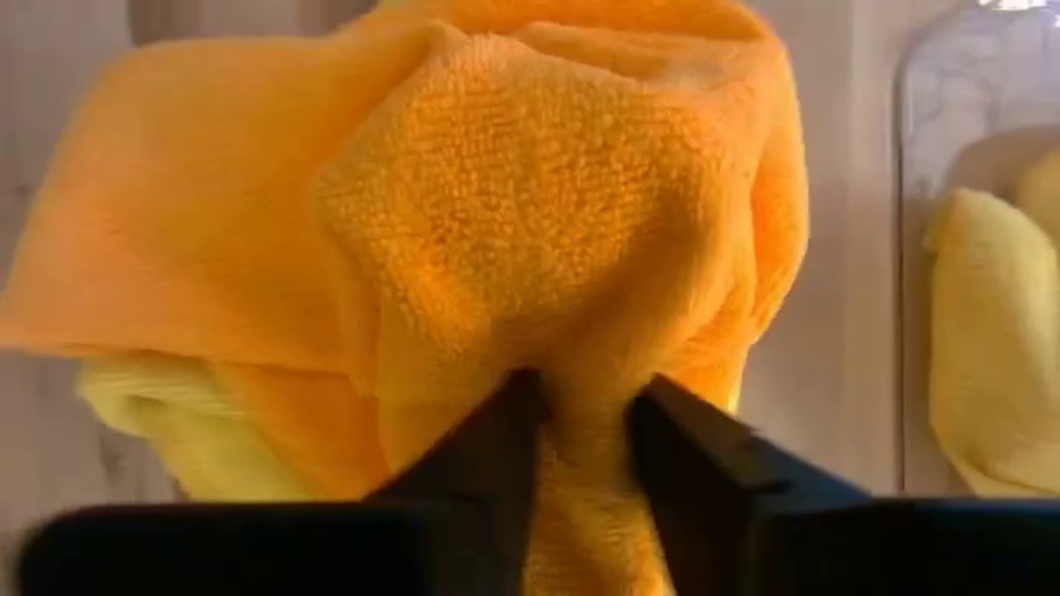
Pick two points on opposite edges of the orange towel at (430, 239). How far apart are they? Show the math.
Actual size ≈ 14.9 cm
Edge pixels: (66, 133), (759, 335)
Size in pixels = √((759 - 66)² + (335 - 133)²) = 722 px
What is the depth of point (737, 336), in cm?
10.4
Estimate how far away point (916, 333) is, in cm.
19.2
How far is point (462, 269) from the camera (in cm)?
9.1
